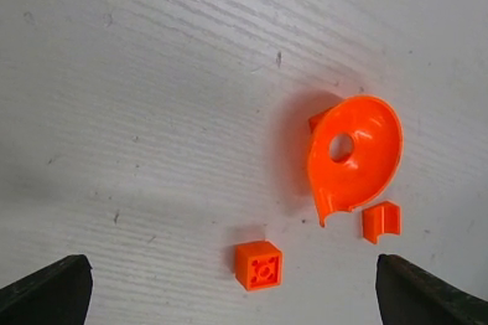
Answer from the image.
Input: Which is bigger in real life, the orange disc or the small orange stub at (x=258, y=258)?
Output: The orange disc.
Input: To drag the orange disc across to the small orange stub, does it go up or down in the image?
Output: Down.
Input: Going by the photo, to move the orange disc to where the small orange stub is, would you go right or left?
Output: Left.
